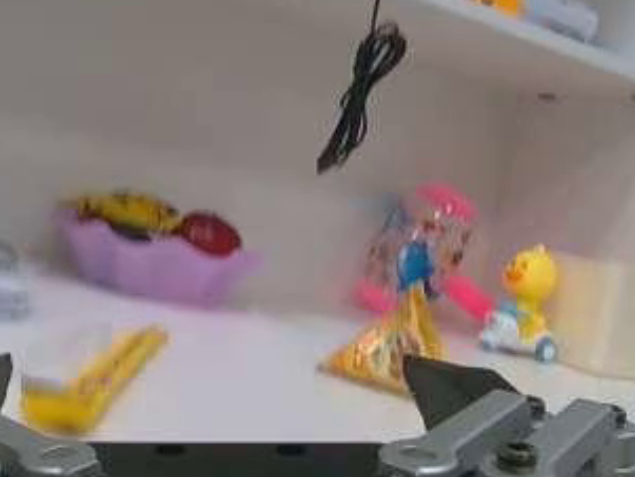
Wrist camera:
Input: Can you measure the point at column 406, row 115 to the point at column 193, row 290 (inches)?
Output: 18.3 in
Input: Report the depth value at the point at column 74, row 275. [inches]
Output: 30.9 in
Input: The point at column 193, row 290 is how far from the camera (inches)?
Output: 29.7 in
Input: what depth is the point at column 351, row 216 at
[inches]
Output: 42.4 in
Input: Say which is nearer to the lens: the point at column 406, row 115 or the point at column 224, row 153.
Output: the point at column 224, row 153
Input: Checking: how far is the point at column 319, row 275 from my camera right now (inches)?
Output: 41.8 in
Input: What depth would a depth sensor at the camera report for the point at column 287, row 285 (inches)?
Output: 40.7 in
